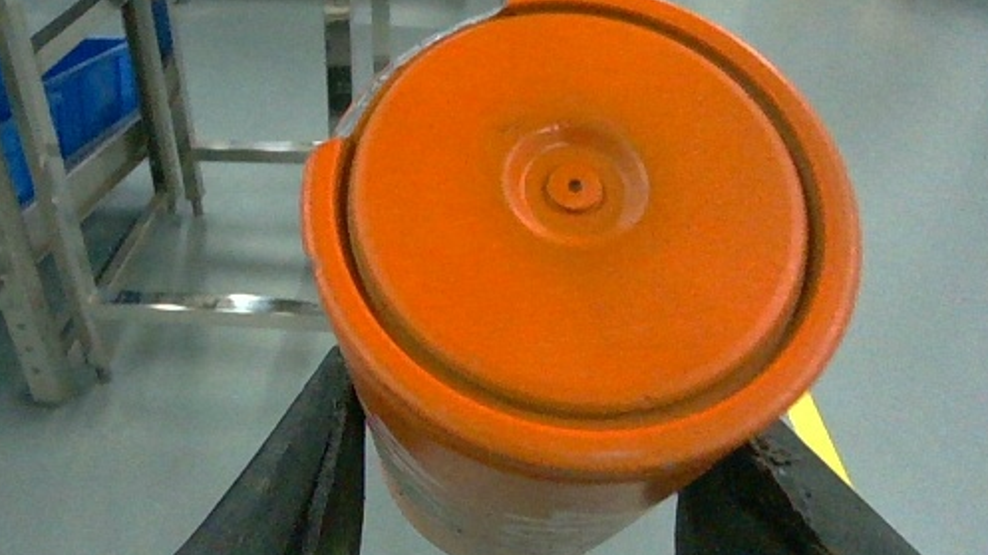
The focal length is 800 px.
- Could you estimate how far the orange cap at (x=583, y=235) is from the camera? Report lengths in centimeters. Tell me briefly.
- Measured from the camera, the orange cap at (x=583, y=235) is 6.5 cm away.
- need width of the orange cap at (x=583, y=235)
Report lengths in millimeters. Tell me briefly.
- From the image, the width of the orange cap at (x=583, y=235) is estimated at 41 mm.
